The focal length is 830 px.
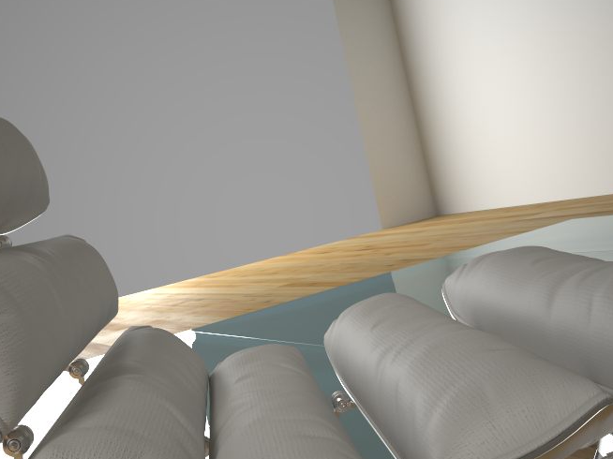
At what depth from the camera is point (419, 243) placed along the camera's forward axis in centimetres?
555

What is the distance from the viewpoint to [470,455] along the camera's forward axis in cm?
53

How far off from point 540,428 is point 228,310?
3651mm

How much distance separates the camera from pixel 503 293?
2.85 feet

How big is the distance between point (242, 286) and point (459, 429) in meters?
4.66

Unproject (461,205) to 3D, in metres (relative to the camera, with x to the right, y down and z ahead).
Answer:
(1.40, -0.22, 7.57)

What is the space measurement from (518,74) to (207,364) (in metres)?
4.69

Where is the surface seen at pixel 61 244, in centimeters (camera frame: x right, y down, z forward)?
(-25, 2, 84)

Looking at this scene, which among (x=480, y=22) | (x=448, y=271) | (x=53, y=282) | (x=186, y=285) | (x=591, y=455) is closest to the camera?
(x=53, y=282)

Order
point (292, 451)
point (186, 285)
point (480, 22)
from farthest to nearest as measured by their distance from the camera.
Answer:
point (480, 22), point (186, 285), point (292, 451)

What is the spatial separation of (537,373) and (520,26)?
6.42 m

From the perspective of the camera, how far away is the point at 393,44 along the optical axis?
7.75m

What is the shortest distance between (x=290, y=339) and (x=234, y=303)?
4.64 ft

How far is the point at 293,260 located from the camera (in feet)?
20.4

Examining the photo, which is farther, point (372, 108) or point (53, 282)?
point (372, 108)

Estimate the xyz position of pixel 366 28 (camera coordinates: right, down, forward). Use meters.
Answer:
(0.55, -1.85, 7.61)

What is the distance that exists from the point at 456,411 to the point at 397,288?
3118mm

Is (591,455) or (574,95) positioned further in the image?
(574,95)

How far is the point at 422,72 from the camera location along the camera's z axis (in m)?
7.63

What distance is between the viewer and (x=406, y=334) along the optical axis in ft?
2.45

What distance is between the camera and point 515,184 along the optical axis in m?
6.97

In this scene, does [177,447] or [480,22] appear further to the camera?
[480,22]

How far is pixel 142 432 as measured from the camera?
0.56m
